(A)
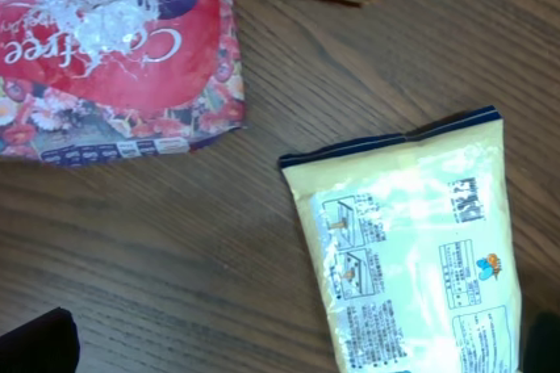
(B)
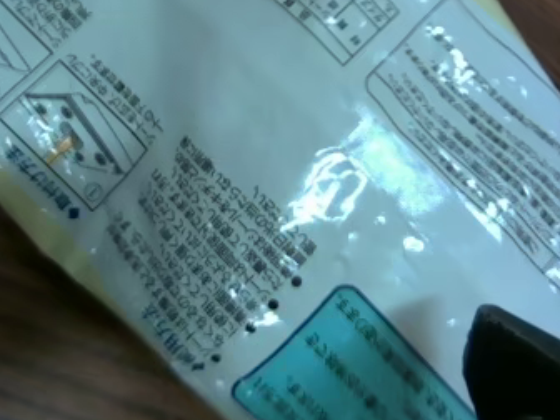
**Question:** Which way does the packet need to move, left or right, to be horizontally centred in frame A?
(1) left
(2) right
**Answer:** (1)

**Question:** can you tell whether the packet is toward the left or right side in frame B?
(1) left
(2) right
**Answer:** (1)

